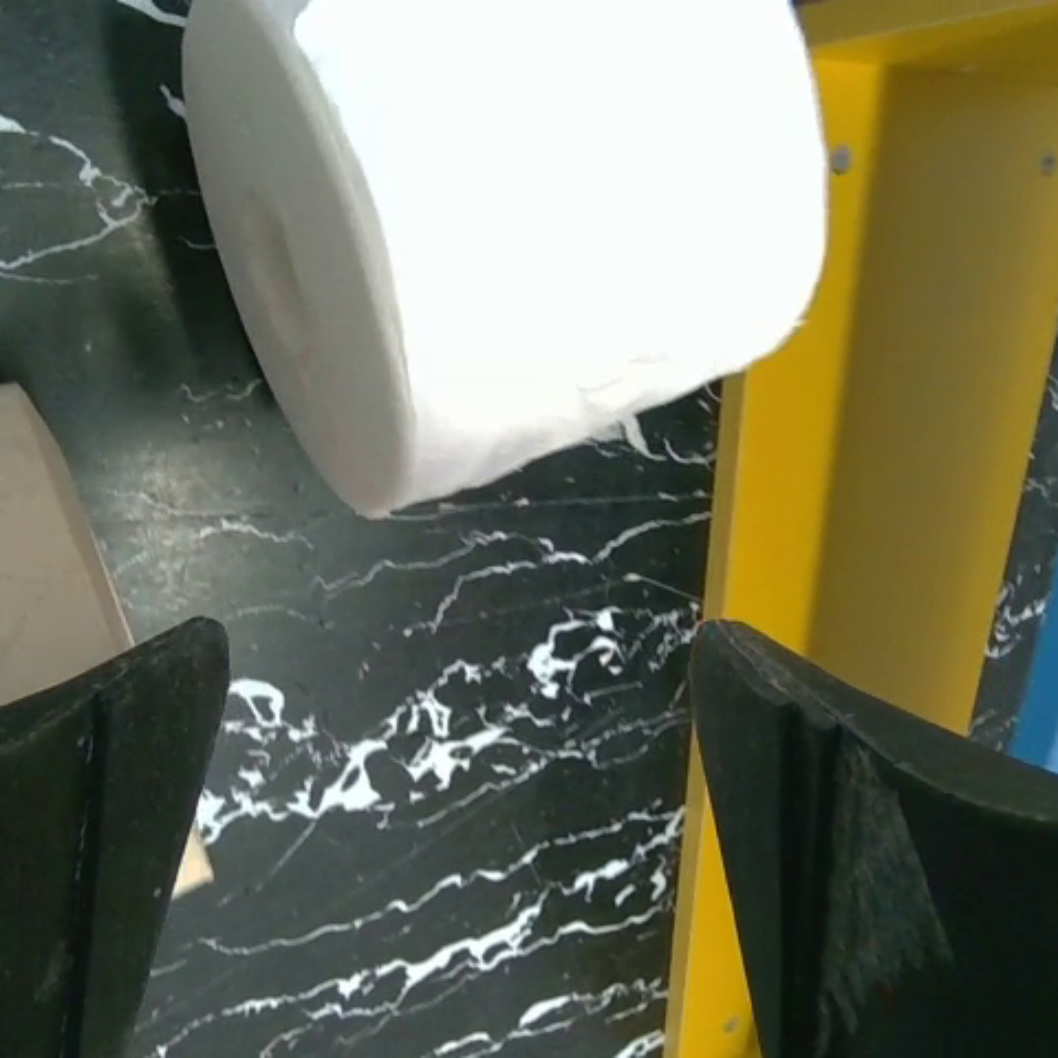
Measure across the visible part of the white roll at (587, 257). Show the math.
Real span ≈ 14.1 cm
Edge pixels: (221, 257), (821, 257)
Apparent span = 821 - 221 = 600 px
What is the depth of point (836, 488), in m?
0.362
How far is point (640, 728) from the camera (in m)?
0.366
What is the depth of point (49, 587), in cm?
14.0
